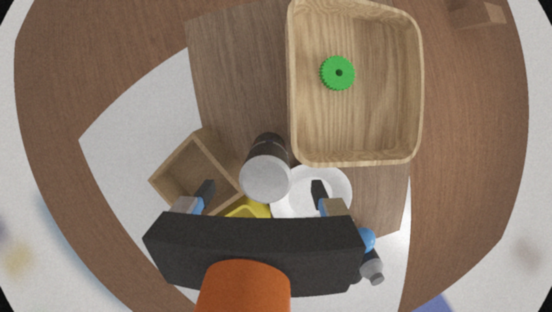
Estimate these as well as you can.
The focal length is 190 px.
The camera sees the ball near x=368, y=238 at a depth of 317 millimeters.
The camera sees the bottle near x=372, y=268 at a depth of 299 millimeters.
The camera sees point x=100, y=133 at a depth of 297 millimeters.
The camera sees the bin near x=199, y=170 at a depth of 318 millimeters.
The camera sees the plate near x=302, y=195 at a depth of 332 millimeters.
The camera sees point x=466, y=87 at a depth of 1066 millimeters.
